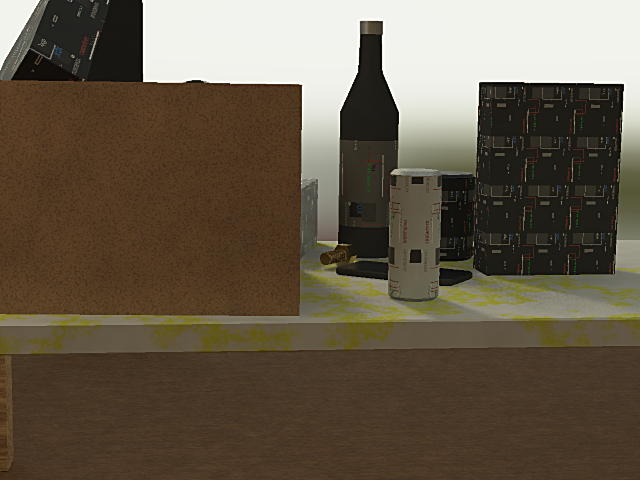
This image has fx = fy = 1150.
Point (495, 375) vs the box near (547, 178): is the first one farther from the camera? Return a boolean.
true

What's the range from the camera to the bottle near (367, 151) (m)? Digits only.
1.45

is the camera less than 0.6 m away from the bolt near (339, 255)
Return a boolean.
false

